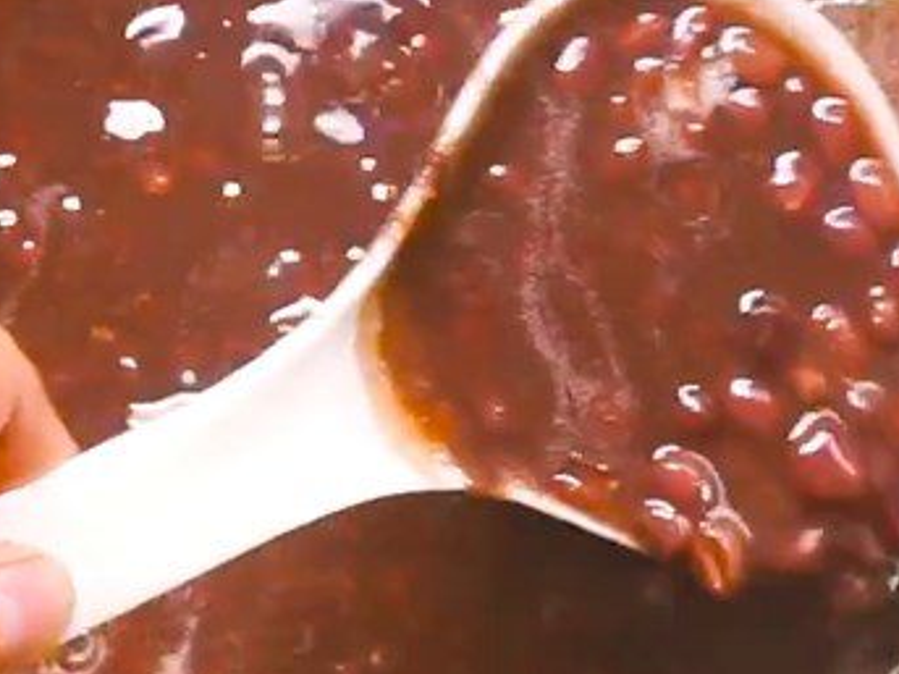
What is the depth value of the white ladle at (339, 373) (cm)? 37.8
